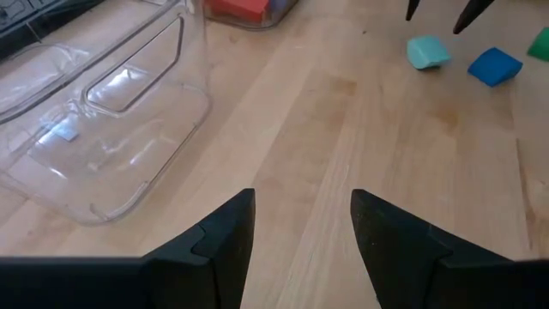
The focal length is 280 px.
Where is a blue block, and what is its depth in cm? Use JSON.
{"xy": [494, 68], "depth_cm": 26.5}
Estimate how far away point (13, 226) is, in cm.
18.4
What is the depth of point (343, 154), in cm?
22.0
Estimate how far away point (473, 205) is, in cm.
19.4
